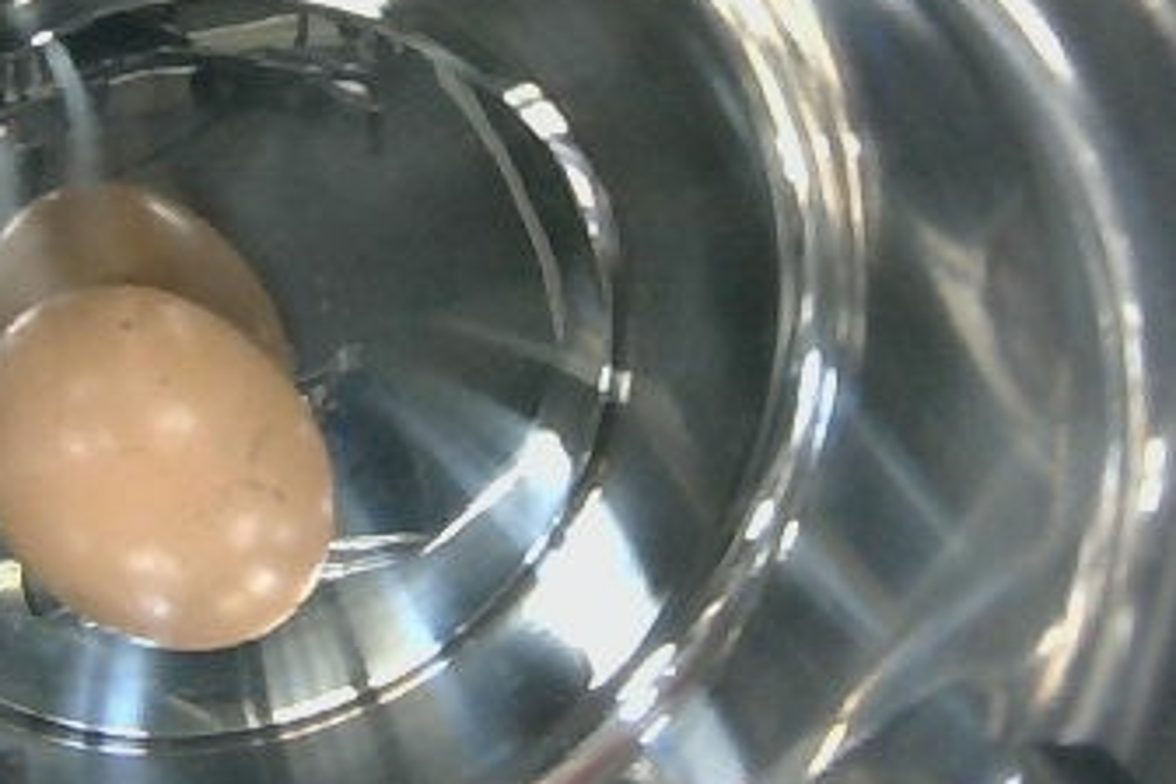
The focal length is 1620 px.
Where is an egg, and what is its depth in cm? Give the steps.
Position in the image: (148, 453)
Opposite edges: (80, 609), (224, 321)
Span in pixels = √((224 − 80)² + (609 − 321)²) = 322 px
True span ≈ 4.5 cm
Distance from the camera = focal length × true span / span in pixels = 1620 × 4.5 / 322 = 22.6 cm
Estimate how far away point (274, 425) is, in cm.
22.8
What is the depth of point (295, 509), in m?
0.228
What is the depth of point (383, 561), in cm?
27.8
